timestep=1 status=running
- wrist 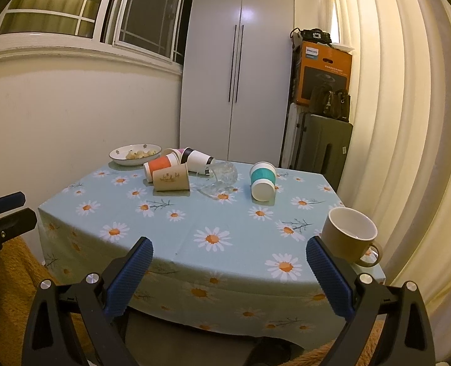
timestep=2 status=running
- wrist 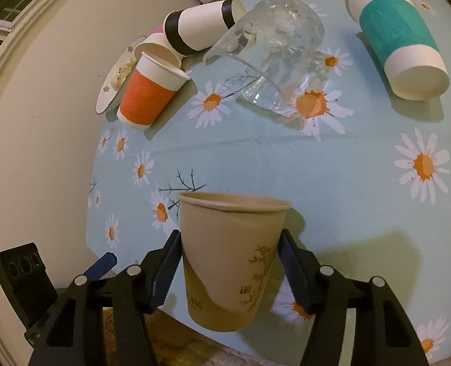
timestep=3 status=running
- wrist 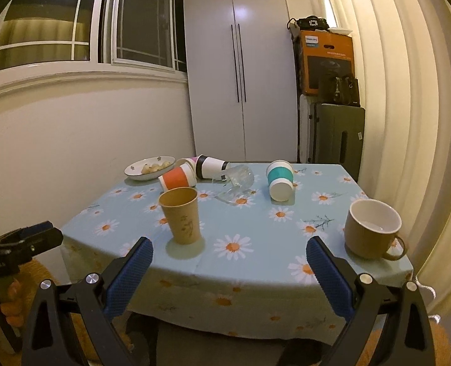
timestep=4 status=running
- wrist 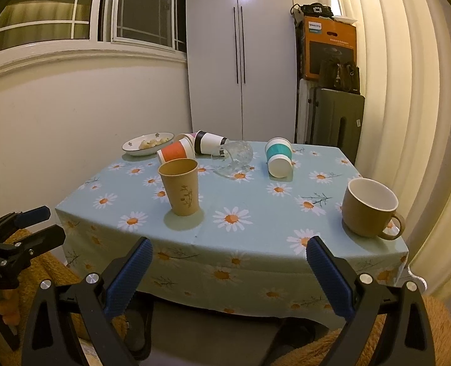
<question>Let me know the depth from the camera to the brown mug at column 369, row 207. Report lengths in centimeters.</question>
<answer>21.9 cm</answer>
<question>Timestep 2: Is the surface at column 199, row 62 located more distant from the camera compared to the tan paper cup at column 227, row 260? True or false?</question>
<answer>True</answer>
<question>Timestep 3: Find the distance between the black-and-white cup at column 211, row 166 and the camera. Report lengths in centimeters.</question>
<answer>56.5 cm</answer>
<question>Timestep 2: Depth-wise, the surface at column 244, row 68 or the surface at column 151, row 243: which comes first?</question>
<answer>The surface at column 244, row 68</answer>
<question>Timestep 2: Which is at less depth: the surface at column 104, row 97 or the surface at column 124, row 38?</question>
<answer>The surface at column 104, row 97</answer>
